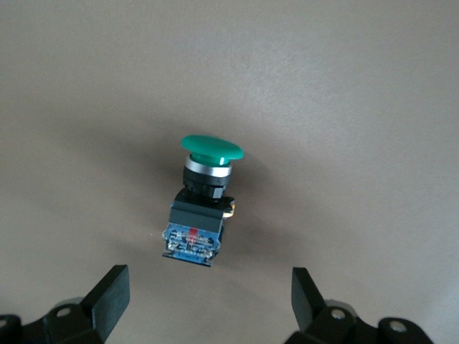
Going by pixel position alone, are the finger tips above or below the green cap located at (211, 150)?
below
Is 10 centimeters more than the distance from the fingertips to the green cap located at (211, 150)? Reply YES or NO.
YES
